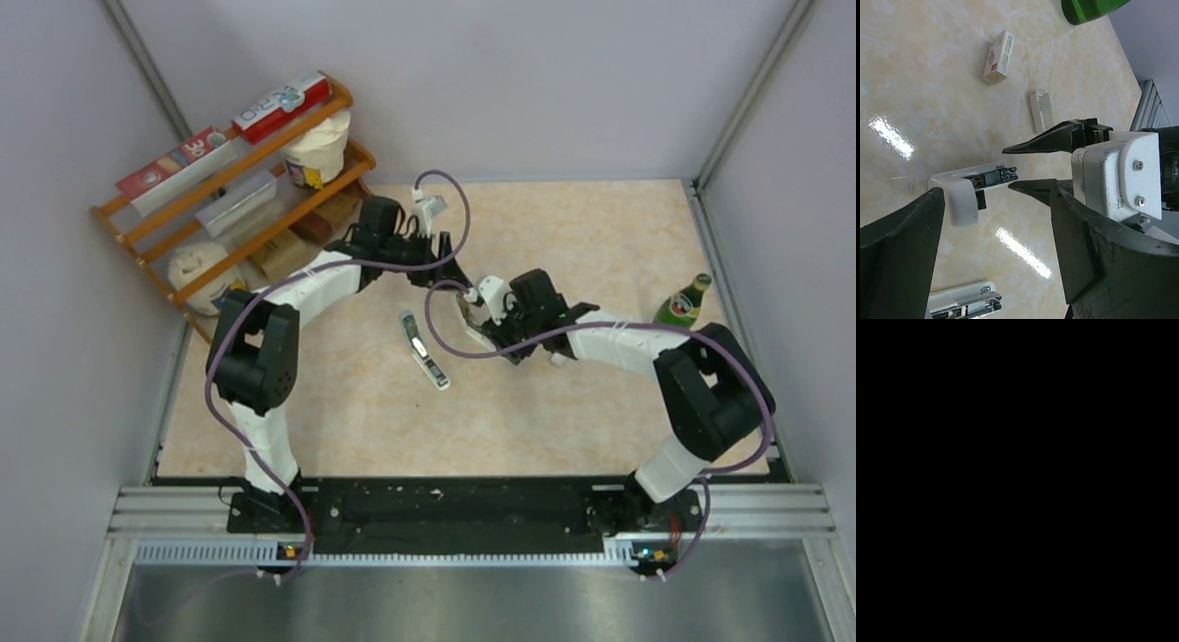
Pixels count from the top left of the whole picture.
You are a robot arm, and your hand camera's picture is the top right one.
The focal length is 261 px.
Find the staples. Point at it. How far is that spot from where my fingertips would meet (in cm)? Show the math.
Where the fingertips would meet: pixel (996, 193), depth ≈ 14.9 cm
Staples: pixel (999, 59), depth ≈ 29.0 cm
Forward = object depth - fingertip depth = 29.0 - 14.9 = 14.1 cm
Right of the fingertips ≈ 0.5 cm
Down from the fingertips ≈ -13.2 cm
Total distance = √(forward² + right² + down²) = √(14.1² + 0.5² + (-13.2)²) = 19.3 cm
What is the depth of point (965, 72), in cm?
29.6
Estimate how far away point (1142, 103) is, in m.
0.635
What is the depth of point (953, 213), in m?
0.163
